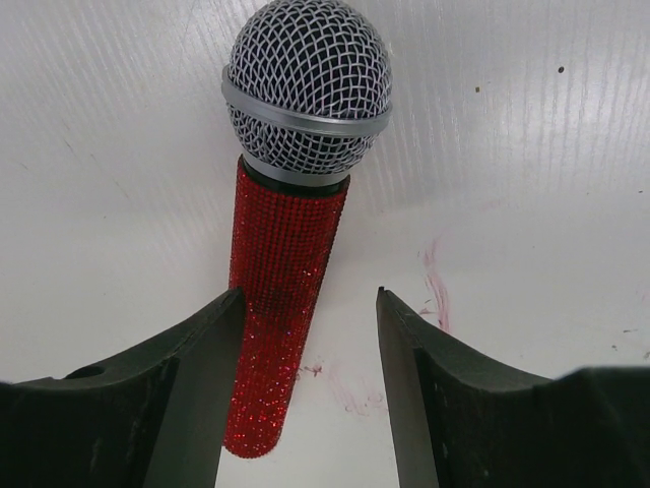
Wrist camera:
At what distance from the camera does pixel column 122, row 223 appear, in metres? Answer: 0.188 metres
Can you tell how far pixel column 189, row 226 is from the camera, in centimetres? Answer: 18.6 centimetres
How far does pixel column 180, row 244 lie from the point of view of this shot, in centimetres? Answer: 19.3 centimetres
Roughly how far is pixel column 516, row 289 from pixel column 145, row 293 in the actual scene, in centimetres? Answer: 19.2 centimetres
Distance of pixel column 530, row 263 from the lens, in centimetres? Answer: 18.6 centimetres
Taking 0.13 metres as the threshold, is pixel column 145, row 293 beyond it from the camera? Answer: yep
